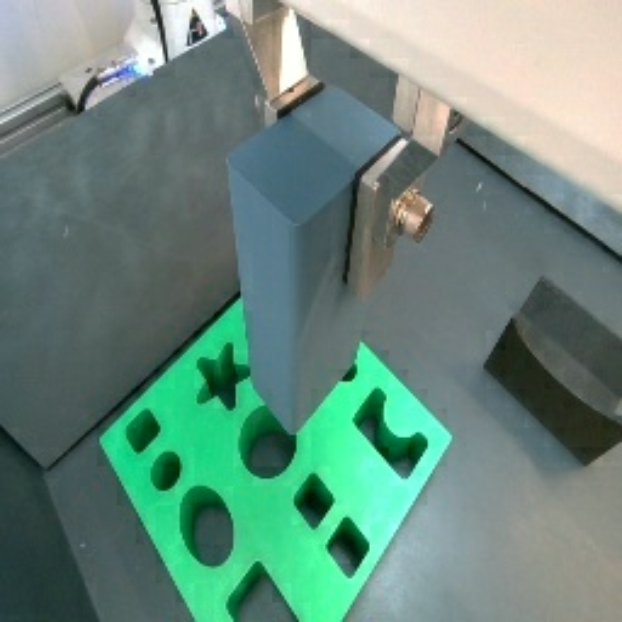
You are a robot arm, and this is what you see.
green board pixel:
(171, 501)
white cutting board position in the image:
not in frame
